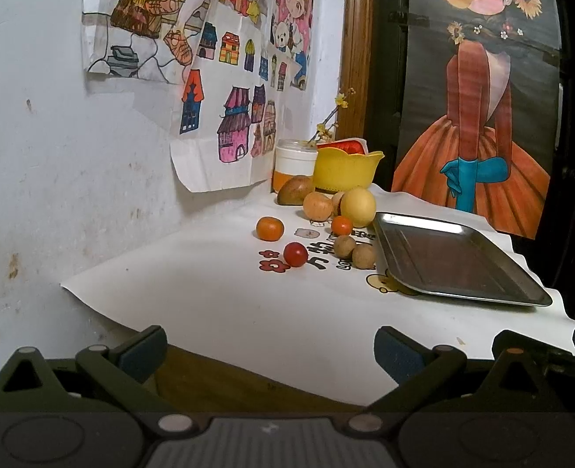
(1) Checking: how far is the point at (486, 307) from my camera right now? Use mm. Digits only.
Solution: 278
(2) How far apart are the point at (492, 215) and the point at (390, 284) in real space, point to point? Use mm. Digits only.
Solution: 914
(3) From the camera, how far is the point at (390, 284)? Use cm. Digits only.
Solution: 31.1
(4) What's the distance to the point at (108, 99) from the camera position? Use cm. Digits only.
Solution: 24.1
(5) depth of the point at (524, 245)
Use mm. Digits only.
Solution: 966
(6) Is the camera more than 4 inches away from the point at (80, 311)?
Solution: Yes
